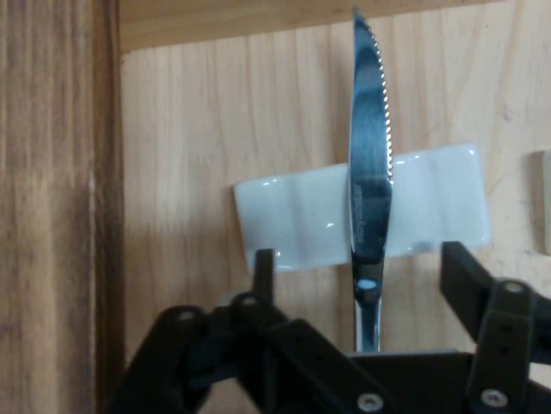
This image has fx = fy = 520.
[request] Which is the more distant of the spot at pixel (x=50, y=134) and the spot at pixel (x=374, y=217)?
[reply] My answer is the spot at pixel (x=374, y=217).
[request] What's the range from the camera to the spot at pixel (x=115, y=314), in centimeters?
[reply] The depth is 15.2 centimeters.
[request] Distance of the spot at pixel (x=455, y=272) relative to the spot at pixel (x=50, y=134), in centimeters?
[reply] My estimate is 13.1 centimeters.
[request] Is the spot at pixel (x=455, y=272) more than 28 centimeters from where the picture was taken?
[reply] nope
